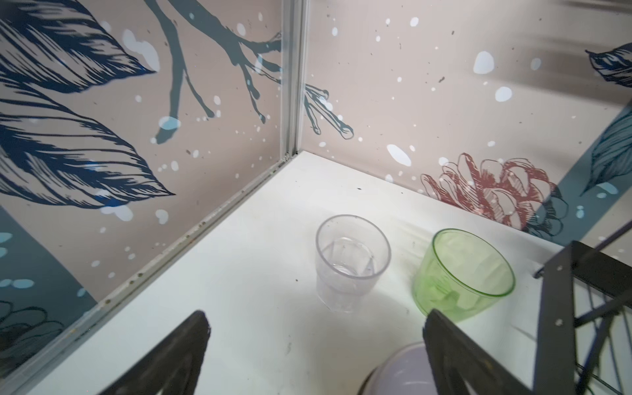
how much further forward from the jaw tips to the green tumbler 98 millimeters.
For alignment with the green tumbler, is a left correction of the hand required? No.
